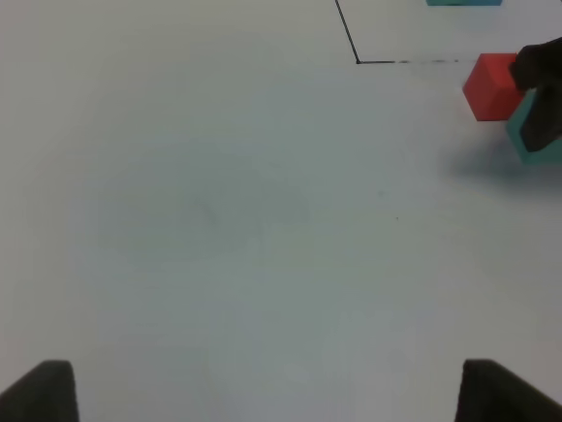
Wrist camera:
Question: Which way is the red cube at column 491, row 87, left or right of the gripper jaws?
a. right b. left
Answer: a. right

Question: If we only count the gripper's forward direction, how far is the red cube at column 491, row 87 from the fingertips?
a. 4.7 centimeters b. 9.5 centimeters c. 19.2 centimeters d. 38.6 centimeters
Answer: d. 38.6 centimeters

